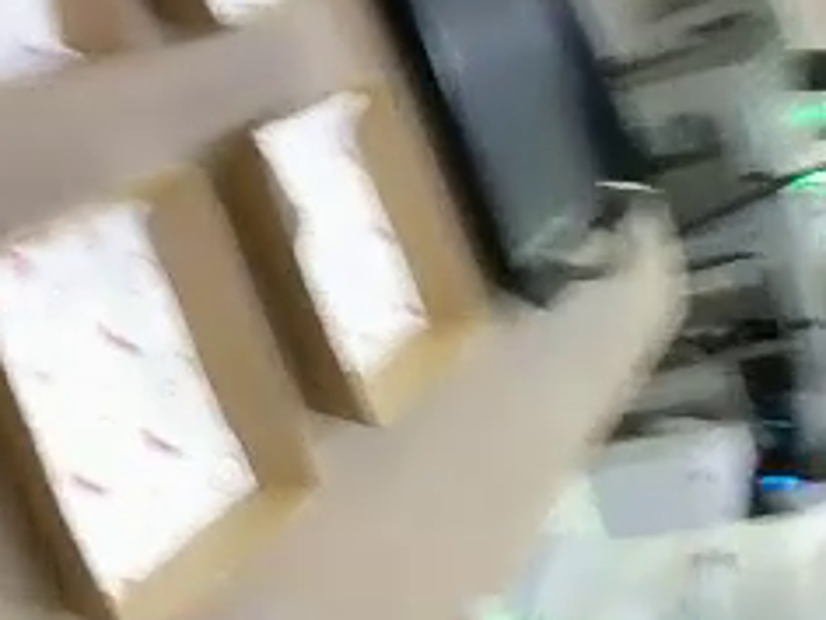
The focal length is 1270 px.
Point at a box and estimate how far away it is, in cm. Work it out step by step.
Position in the image: (127, 425)
Edge pixels: (64, 215), (218, 591)
Apparent span = sqrt((218 - 64)**2 + (591 - 215)**2) = 406 px
Actual span ~ 15.5 cm
Depth = focal length * actual span / apparent span = 1270 * 15.5 / 406 = 48.5 cm
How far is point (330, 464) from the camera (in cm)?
58.0
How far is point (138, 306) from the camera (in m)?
0.506
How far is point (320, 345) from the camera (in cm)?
56.8
